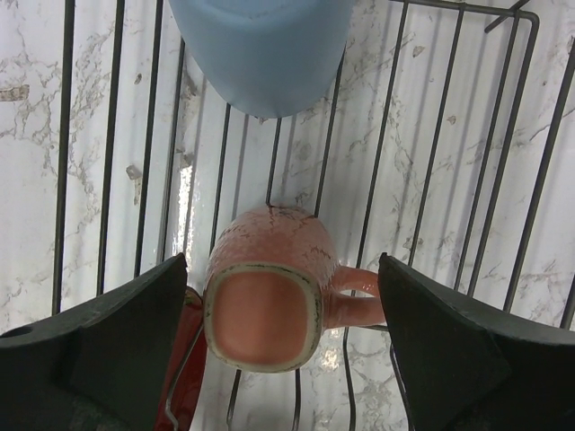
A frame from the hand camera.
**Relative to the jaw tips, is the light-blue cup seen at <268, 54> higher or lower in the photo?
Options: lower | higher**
higher

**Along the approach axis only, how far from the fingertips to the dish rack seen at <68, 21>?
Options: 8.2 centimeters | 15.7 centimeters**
15.7 centimeters

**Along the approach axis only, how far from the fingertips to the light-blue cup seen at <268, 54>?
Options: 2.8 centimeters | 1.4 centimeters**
2.8 centimeters

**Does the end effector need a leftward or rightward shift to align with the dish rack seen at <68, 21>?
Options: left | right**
left

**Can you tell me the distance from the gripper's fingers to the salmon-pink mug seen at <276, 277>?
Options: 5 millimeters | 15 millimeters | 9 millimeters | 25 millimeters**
25 millimeters

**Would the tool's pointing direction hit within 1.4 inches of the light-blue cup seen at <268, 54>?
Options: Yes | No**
No

